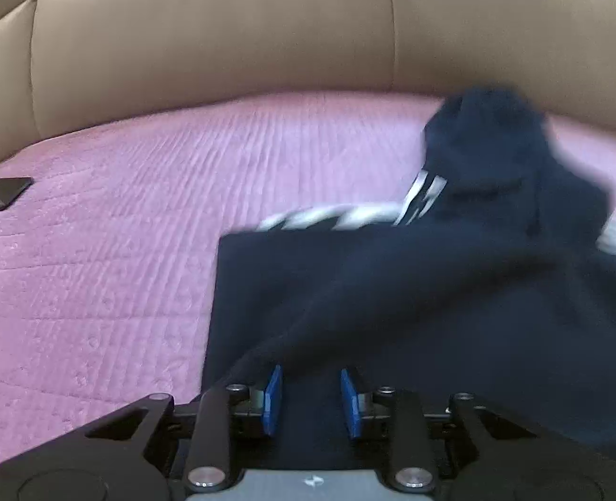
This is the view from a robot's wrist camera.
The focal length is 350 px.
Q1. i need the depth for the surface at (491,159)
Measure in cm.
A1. The depth is 30.3 cm.

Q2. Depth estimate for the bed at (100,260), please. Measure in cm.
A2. It's roughly 27.5 cm from the lens.

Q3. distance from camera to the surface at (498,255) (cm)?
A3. The surface at (498,255) sits about 17.4 cm away.

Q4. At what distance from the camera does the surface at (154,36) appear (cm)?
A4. Roughly 45.6 cm.

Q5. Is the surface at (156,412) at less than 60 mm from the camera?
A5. no

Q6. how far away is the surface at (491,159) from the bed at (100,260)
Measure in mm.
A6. They're about 375 mm apart.

